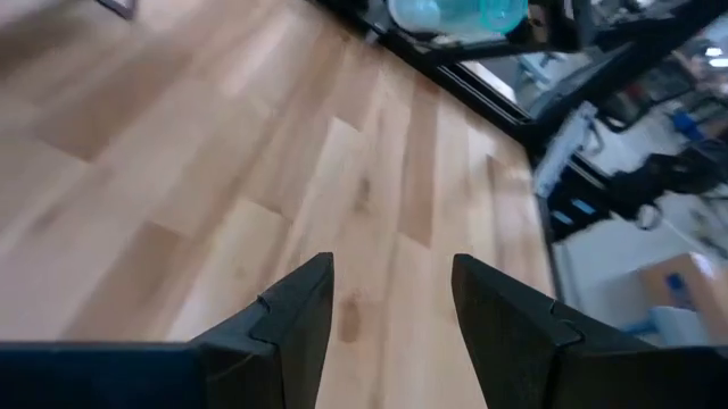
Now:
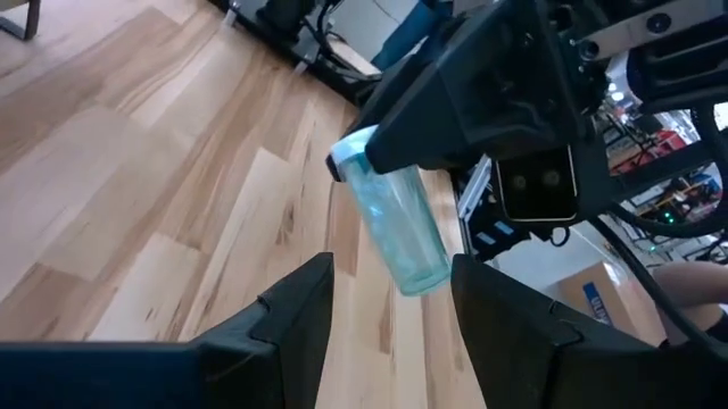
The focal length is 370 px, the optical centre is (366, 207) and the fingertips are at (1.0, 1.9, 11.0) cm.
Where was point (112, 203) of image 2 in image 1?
[204, 168]
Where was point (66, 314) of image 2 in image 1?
[171, 268]
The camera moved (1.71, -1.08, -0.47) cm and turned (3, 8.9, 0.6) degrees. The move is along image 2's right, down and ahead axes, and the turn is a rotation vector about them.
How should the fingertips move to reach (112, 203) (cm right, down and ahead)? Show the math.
In image 1: (204, 168)
Lens distortion: small, but the shift is too small to rely on once the turn is undone
Depth ≈ 25.1 cm
Right of the camera ≈ -17.5 cm
Down from the camera ≈ -0.2 cm
From the fingertips = (right, down, depth) - fingertips = (-17.5, -0.2, 25.1) - (1.0, 1.9, 11.0) = (-18.5, -2.1, 14.1) cm
Would the fingertips close on that exact spot? no
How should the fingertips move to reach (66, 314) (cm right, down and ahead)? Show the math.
In image 1: (171, 268)
Lens distortion: small, but the shift is too small to rely on once the turn is undone
Depth ≈ 20.2 cm
Right of the camera ≈ -16.6 cm
Down from the camera ≈ 5.9 cm
From the fingertips = (right, down, depth) - fingertips = (-16.6, 5.9, 20.2) - (1.0, 1.9, 11.0) = (-17.6, 4.0, 9.2) cm
Would the fingertips close on that exact spot? no
